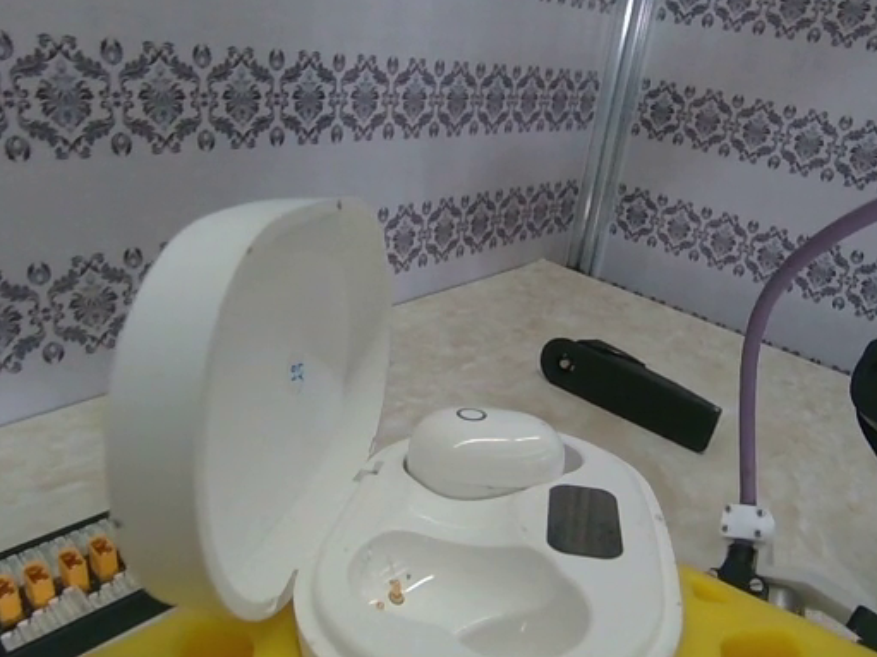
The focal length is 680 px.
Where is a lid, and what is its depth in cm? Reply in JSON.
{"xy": [246, 393], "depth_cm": 6.7}
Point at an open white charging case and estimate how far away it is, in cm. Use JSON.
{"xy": [495, 628], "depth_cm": 6.3}
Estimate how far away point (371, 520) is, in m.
0.076
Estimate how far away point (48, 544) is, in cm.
33.1
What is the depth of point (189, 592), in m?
0.055
